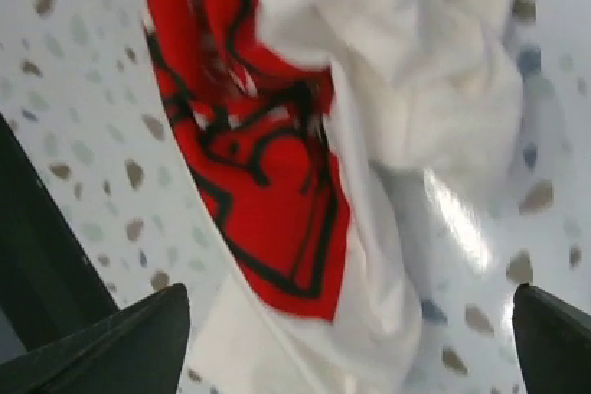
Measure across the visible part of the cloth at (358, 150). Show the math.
Real size ≈ 15.5 cm
Opposite edges: (182, 150), (512, 150)
Size in pixels = 512 − 182 = 330 px
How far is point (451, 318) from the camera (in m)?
0.326
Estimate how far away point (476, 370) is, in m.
0.328
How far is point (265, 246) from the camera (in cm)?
27.2
